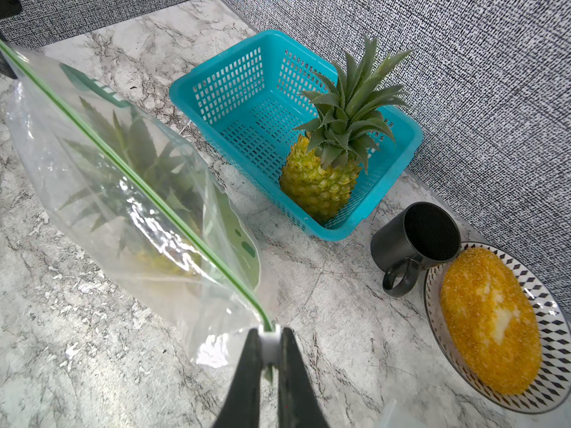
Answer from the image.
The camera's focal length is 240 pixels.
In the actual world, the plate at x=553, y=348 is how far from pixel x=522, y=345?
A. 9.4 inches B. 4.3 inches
B
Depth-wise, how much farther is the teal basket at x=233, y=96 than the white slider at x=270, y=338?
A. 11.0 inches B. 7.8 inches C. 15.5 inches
C
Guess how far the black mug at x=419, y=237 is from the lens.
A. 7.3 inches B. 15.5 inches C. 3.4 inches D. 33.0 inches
B
